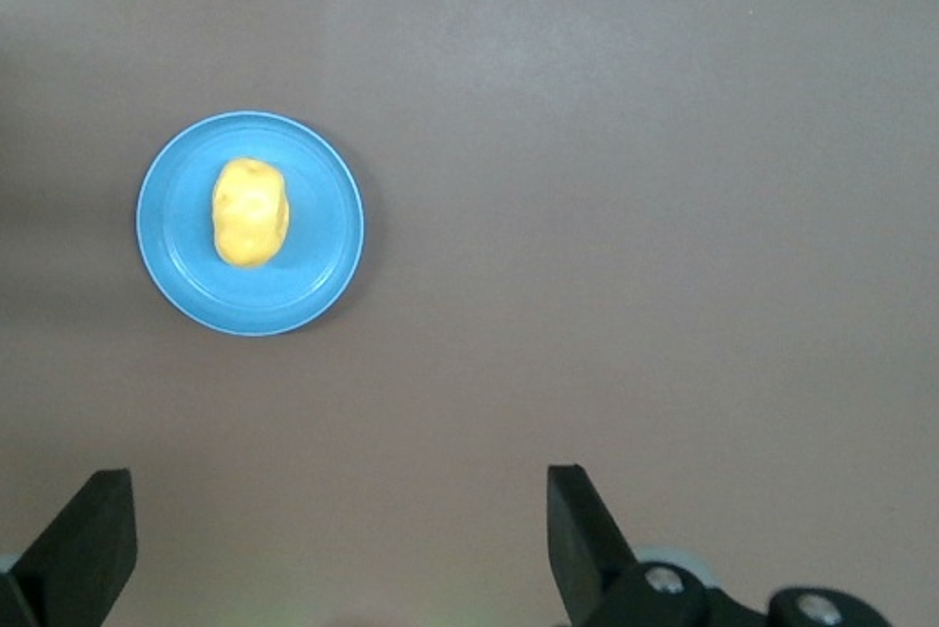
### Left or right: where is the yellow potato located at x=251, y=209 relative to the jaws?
Left

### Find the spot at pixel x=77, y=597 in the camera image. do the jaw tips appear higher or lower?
Higher

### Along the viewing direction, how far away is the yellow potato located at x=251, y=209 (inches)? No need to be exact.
23 inches

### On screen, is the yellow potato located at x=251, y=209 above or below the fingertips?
Above

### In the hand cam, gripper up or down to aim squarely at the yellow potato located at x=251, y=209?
Up

